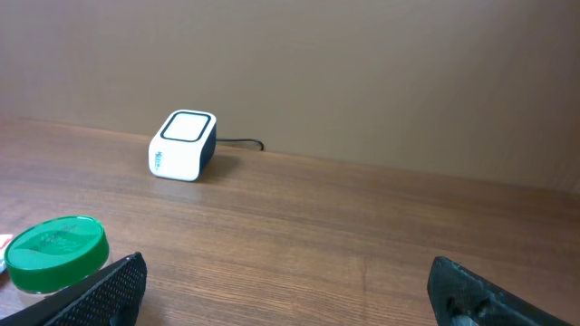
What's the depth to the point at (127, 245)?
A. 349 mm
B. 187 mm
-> A
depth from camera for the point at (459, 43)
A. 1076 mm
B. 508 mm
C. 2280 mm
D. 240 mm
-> B
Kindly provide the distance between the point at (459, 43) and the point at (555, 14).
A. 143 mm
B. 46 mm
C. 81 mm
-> A
